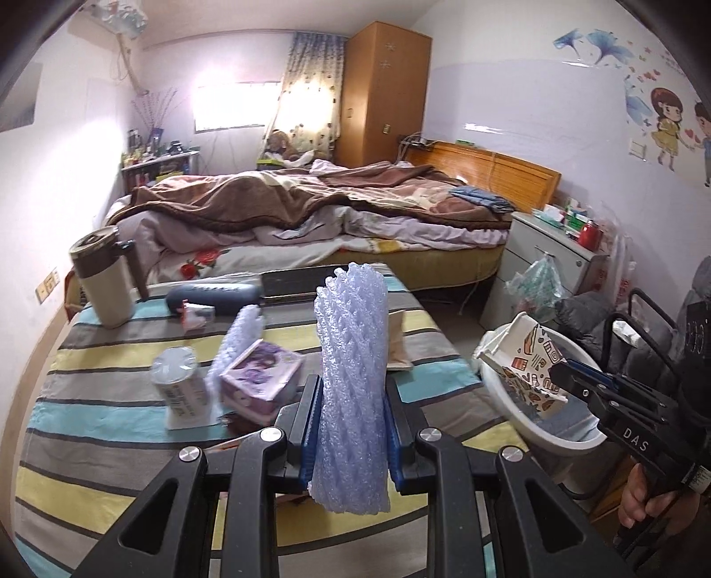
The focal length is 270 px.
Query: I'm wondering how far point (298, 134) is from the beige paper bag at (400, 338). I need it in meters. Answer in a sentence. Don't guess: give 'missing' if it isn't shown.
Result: The beige paper bag at (400, 338) and point (298, 134) are 2.798 m apart.
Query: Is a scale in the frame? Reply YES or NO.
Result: NO
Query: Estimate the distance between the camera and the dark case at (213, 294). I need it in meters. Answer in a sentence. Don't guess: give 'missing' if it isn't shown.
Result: The camera sees the dark case at (213, 294) at a depth of 0.338 m.
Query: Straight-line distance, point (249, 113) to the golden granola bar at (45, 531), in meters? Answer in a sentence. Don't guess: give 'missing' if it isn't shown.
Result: missing
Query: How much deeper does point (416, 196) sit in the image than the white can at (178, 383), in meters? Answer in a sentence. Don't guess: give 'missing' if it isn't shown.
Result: The distance from the camera to point (416, 196) exceeds that to the white can at (178, 383) by 1.147 m.
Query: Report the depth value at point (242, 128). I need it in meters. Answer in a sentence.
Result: Point (242, 128) appears at a camera distance of 2.104 m.
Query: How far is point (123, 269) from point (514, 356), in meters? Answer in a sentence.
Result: The distance from point (123, 269) to point (514, 356) is 0.473 m.
